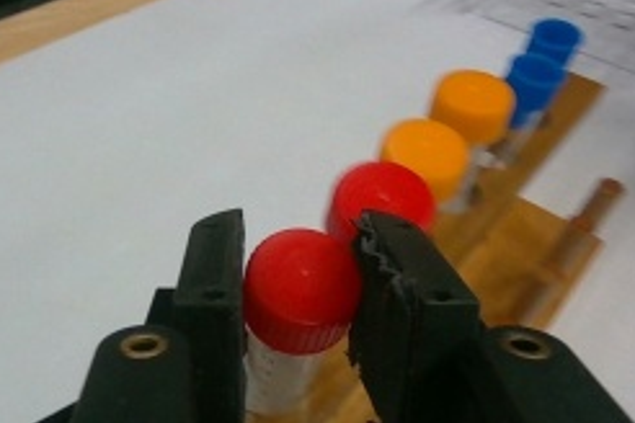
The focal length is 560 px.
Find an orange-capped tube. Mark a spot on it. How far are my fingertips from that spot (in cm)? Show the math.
Where the fingertips would meet: pixel (295, 277), depth ≈ 11.4 cm
Orange-capped tube: pixel (424, 145), depth ≈ 13.4 cm
Forward = object depth − fingertip depth = 13.4 − 11.4 = 2.0 cm
Right of the fingertips ≈ 3.3 cm
Down from the fingertips ≈ -3.0 cm
Straight-line distance = √(forward² + right² + down²) = √(2.0² + 3.3² + (-3.0)²) = 4.9 cm
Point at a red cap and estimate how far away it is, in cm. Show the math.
Location: (303, 282)
Edge pixels: (302, 230), (302, 354)
Apparent size = 354 − 230 = 124 px
True size ≈ 2.1 cm
Distance = focal length × true size ÷ apparent size = 560 × 2.1 ÷ 124 = 9.5 cm
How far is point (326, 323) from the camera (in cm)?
9.3
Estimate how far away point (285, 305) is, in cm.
9.3
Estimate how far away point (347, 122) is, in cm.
35.1
